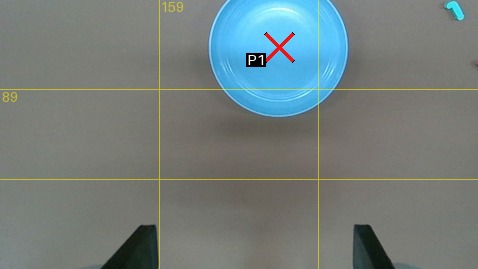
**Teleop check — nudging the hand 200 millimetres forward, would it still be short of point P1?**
Yes

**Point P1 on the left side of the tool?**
No

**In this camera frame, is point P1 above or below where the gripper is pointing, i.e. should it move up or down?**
Up

